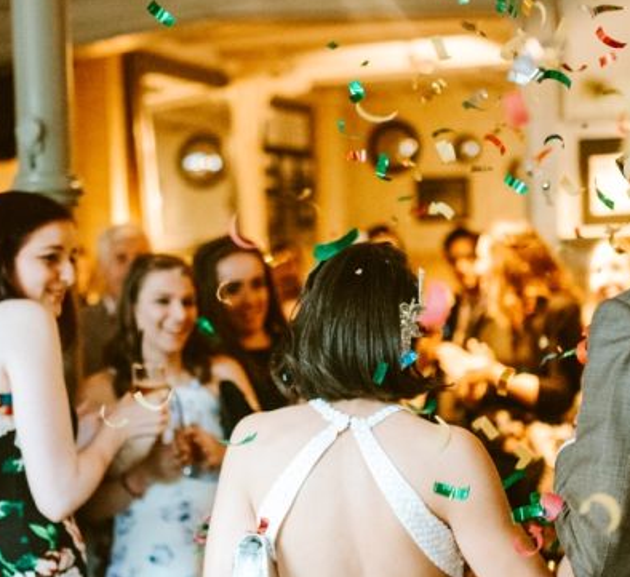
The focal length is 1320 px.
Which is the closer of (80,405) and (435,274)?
(80,405)

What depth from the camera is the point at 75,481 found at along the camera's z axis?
2590 mm

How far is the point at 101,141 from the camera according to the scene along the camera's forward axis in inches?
417

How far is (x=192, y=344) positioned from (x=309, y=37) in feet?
27.2

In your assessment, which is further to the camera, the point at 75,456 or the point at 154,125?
the point at 154,125

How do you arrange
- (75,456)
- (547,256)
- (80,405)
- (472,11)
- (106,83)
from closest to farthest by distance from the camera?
(75,456) → (80,405) → (547,256) → (472,11) → (106,83)

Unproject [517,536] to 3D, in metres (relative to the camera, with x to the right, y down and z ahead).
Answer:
(0.29, 0.36, 1.91)

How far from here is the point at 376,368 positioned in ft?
6.38

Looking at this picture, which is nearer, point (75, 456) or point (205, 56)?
point (75, 456)

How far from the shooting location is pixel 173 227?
1197cm

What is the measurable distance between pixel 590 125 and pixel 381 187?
7521 mm

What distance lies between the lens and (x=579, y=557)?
1.80 metres

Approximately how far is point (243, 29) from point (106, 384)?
7.26 meters

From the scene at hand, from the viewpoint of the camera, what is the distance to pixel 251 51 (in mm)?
12195

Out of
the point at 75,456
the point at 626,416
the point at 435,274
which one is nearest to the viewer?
the point at 626,416

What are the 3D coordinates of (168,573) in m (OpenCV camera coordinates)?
(-0.34, 0.67, 3.06)

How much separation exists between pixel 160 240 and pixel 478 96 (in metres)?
8.43

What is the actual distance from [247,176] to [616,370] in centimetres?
1083

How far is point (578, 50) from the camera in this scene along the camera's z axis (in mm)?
7192

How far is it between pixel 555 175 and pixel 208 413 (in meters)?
4.46

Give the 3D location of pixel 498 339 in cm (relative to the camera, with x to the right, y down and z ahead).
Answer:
(70, 19, 503)

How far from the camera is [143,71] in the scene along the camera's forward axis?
35.2ft

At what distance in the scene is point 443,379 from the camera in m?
2.18
